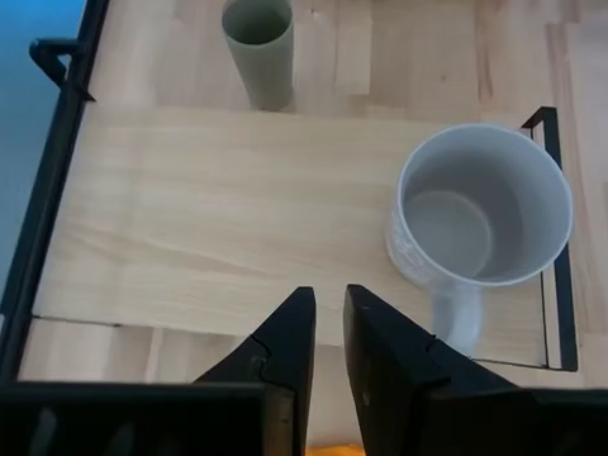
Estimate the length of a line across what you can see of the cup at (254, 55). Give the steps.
Real size ≈ 6.5 cm
Edges: (232, 55), (291, 55)
Size in pixels = 291 - 232 = 59 px
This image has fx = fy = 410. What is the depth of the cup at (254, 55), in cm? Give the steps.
Distance = focal length × real size / size in pixels = 410 × 6.5 / 59 = 45.2 cm
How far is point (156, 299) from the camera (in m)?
0.329
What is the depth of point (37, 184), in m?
0.338
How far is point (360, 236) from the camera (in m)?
0.338
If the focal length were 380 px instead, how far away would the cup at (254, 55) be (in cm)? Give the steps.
Distance = focal length × real size / size in pixels = 380 × 6.5 / 59 = 41.9 cm
